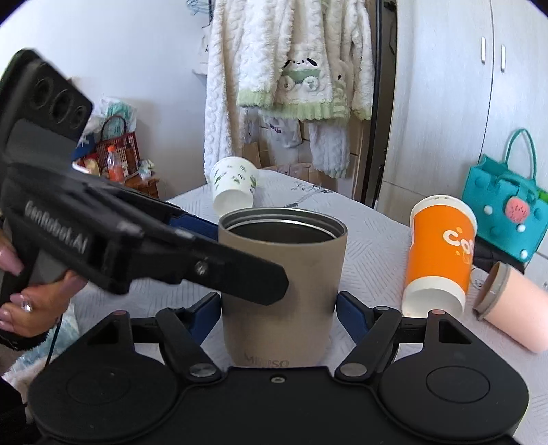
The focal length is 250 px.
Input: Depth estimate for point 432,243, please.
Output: 20.7cm.
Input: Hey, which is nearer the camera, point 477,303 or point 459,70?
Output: Point 477,303.
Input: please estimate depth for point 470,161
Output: 65.3cm.
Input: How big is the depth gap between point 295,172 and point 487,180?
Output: 56.9cm.
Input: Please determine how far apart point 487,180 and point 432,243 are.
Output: 54.0cm.
